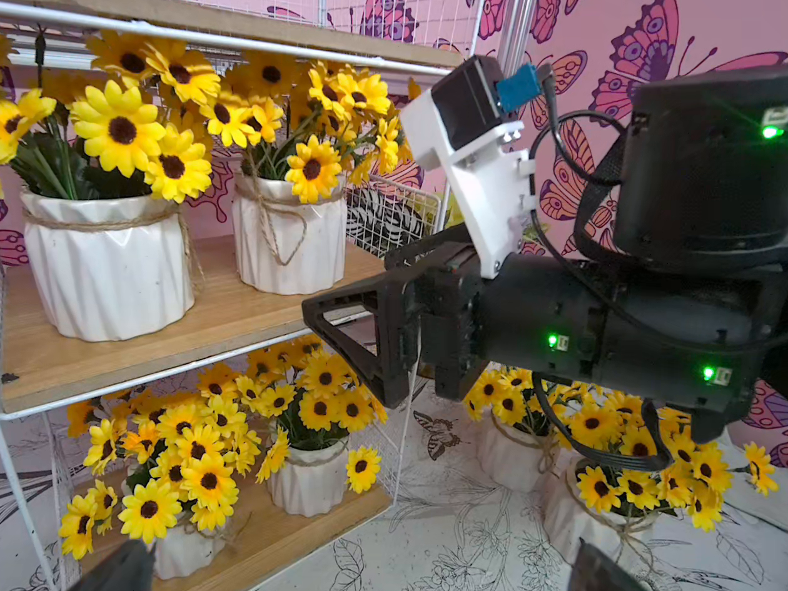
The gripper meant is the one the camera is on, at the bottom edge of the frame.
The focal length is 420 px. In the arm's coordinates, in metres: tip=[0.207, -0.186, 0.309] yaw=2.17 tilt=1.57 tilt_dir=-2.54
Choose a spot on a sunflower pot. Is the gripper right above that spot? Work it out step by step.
Sunflower pot: at (112, 279)
Where the gripper would land: below the image
Error right in the image: about -0.142 m
Error up in the image: about 0.164 m
Image right, in the arm's axes = (cos(yaw), sin(yaw)) = (cos(2.17), sin(2.17)) = (-0.564, 0.826)
Image up, in the arm's axes = (-sin(yaw), cos(yaw)) = (-0.826, -0.564)
Move = error right * image right + error up * image up = -0.142 * (-0.564, 0.826) + 0.164 * (-0.826, -0.564) = (-0.055, -0.210) m
Target = tip + move = (0.207, -0.186) + (-0.055, -0.210) = (0.152, -0.396) m
Distance to move = sqrt((-0.055)^2 + (-0.210)^2) = 0.217 m
Lined up (within 0.02 m)? 0.217 >= 0.02, so no
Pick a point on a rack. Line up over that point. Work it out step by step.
Rack: at (32, 370)
Where the gripper would land: below the image
Error right in the image: about -0.177 m
Error up in the image: about 0.134 m
Image right, in the arm's axes = (cos(yaw), sin(yaw)) = (cos(2.17), sin(2.17)) = (-0.564, 0.826)
Image up, in the arm's axes = (-sin(yaw), cos(yaw)) = (-0.826, -0.564)
Move = error right * image right + error up * image up = -0.177 * (-0.564, 0.826) + 0.134 * (-0.826, -0.564) = (-0.011, -0.222) m
Target = tip + move = (0.207, -0.186) + (-0.011, -0.222) = (0.196, -0.408) m
Distance to move = sqrt((-0.011)^2 + (-0.222)^2) = 0.222 m
Lined up to begin with (within 0.02 m)? 0.222 >= 0.02, so no
